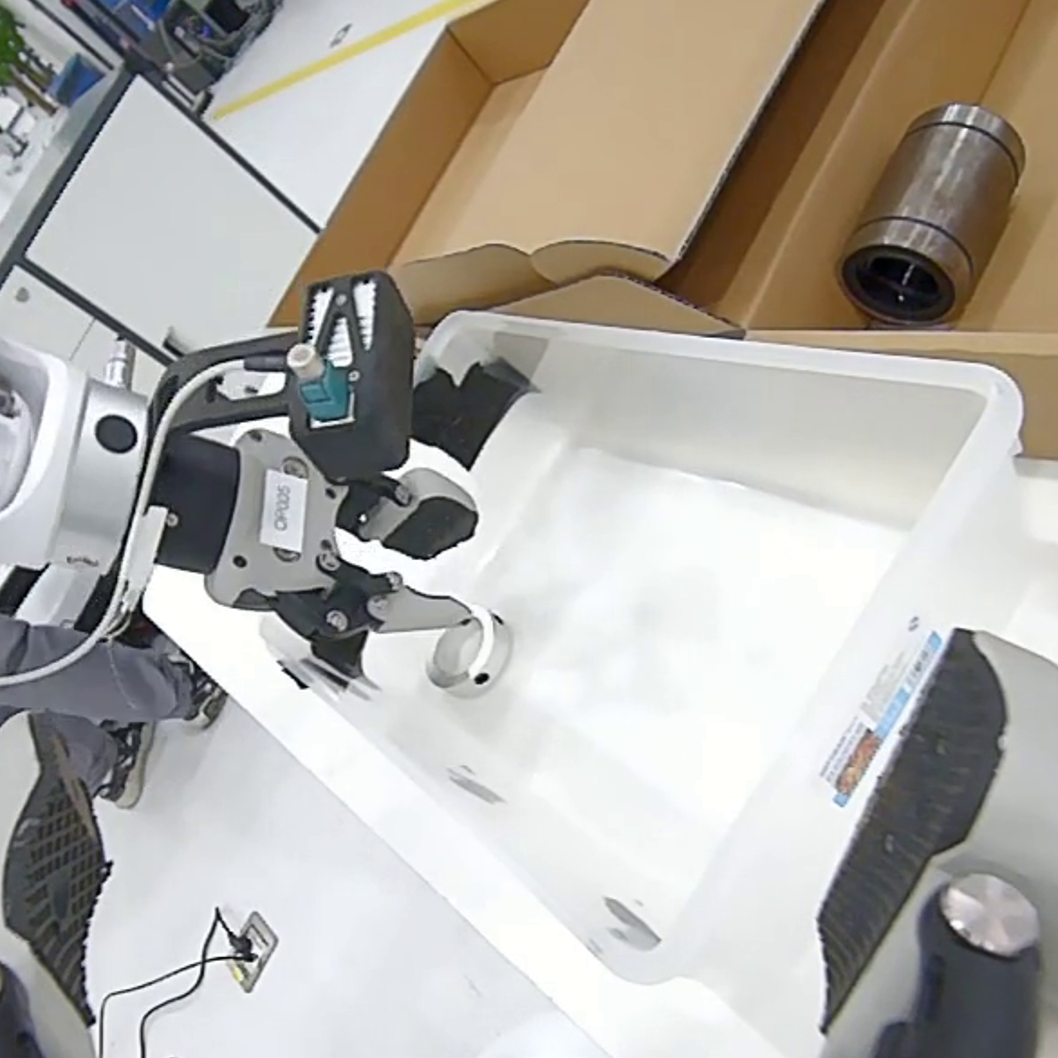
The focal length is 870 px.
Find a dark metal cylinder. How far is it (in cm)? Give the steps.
Position in the image: (930, 226)
Opposite edges: (875, 186), (996, 248)
Span in pixels = sqrt((996 - 875)**2 + (248 - 186)**2) = 136 px
Physical span ~ 5.6 cm
Distance = focal length * physical span / span in pixels = 870 * 5.6 / 136 = 35.8 cm
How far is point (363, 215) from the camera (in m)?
0.721
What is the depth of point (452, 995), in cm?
140.5
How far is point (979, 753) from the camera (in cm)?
8.5
